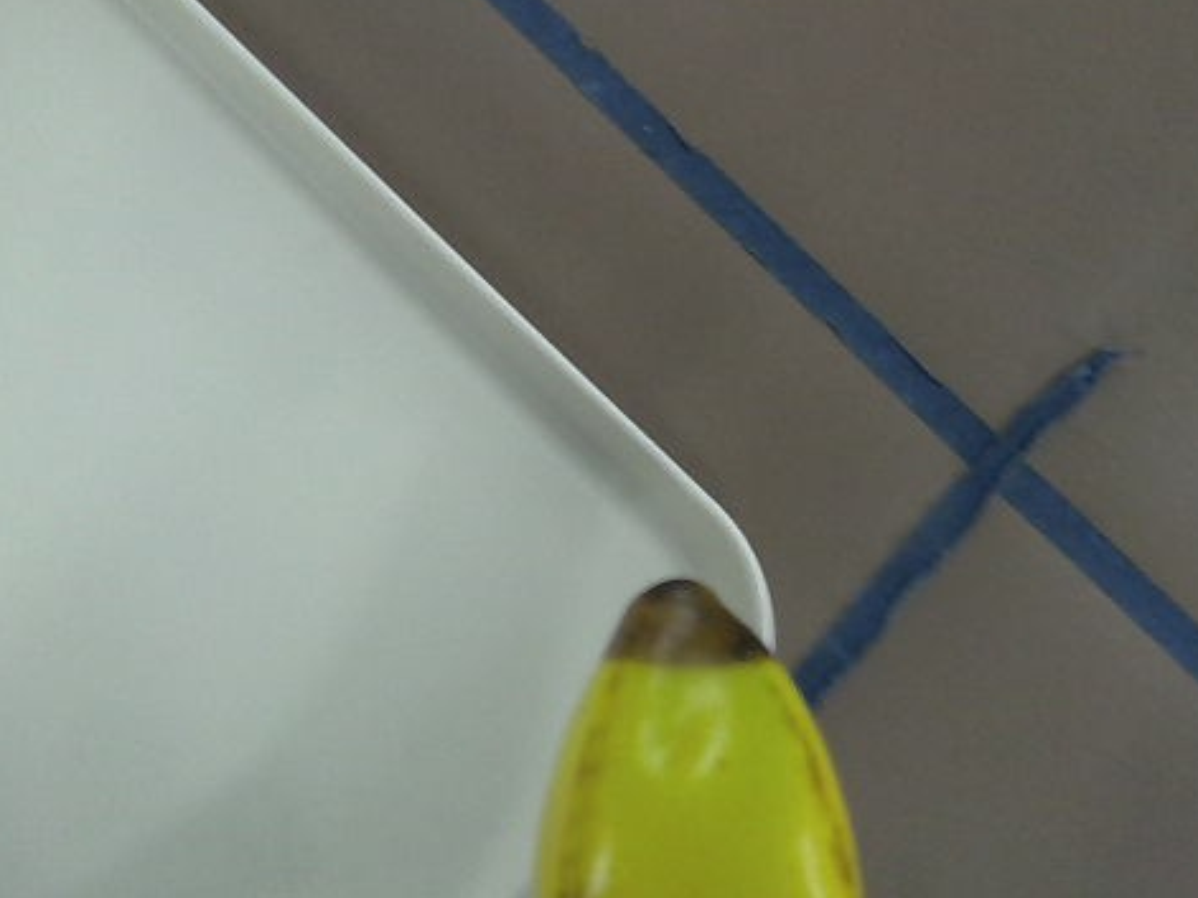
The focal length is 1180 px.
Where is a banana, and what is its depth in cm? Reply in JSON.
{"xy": [698, 863], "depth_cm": 12.1}
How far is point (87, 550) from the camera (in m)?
0.250
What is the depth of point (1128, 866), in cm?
25.9
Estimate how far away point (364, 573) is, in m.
0.253
